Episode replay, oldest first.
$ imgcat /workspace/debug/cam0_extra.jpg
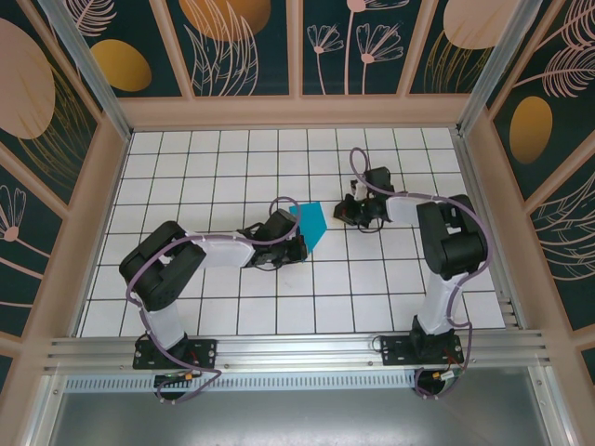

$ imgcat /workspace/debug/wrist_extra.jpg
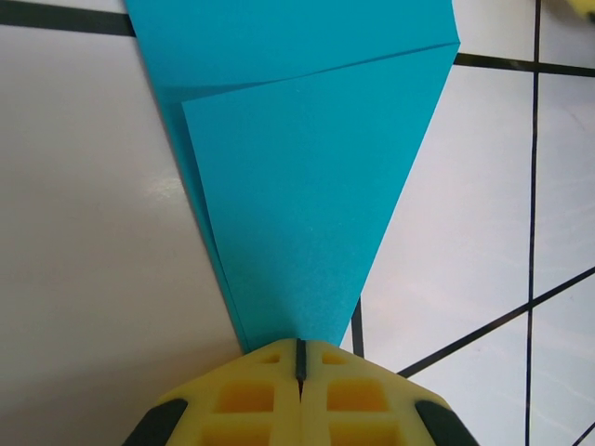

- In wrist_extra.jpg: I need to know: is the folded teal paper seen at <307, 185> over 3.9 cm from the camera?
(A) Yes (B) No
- (A)
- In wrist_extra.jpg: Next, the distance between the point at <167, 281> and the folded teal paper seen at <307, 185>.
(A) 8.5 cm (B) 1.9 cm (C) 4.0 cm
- (C)
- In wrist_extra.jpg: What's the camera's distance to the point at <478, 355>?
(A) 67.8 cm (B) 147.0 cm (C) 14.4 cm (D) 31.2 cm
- (C)
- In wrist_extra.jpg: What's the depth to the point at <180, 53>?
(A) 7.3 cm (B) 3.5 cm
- (A)
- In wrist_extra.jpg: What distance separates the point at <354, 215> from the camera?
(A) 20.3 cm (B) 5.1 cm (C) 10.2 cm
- (C)
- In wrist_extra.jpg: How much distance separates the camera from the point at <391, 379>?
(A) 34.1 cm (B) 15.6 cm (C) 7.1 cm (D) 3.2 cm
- (C)
